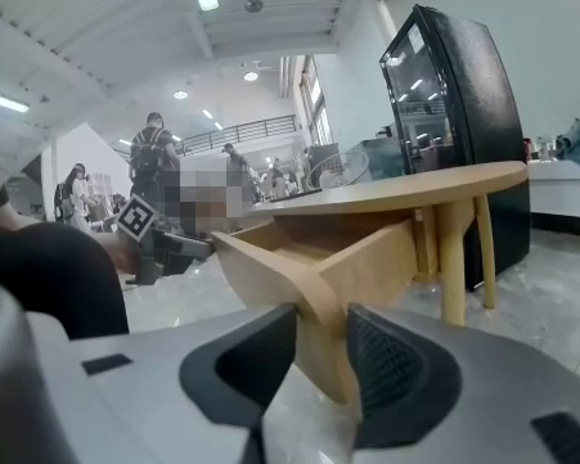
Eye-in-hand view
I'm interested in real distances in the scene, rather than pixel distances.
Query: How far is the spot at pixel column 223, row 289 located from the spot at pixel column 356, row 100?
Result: Close to 2.90 metres.
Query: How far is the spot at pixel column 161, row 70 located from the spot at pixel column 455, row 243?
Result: Close to 3.88 metres.
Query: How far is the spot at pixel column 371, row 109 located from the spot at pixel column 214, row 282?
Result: Close to 2.61 metres.
